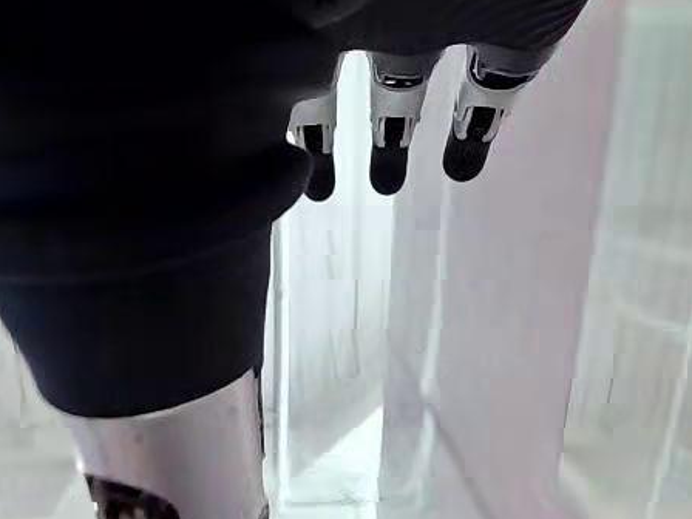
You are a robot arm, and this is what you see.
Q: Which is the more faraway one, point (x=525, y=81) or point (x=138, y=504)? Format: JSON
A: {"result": "point (x=525, y=81)"}
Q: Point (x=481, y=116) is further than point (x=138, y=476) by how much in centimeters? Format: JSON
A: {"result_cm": 7.6}
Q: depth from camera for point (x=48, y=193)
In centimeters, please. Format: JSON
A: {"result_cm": 4.7}
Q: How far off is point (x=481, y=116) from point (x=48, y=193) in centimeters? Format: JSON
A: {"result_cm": 11.8}
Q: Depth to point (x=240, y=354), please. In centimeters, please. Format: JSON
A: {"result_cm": 6.7}
